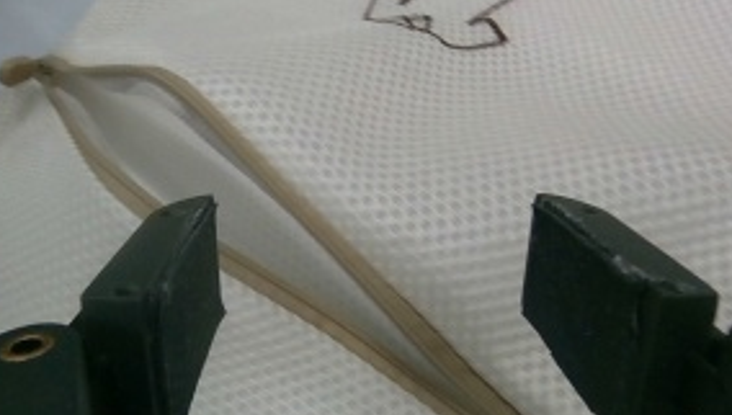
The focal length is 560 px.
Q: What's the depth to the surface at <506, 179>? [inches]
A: The depth is 6.6in.
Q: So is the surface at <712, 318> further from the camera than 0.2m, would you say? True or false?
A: False
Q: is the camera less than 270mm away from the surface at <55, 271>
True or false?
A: True
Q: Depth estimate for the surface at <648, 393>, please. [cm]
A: About 7.5cm.
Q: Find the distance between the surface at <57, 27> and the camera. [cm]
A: I'd estimate 27.5cm.
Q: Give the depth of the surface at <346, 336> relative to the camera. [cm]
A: 16.1cm or so.
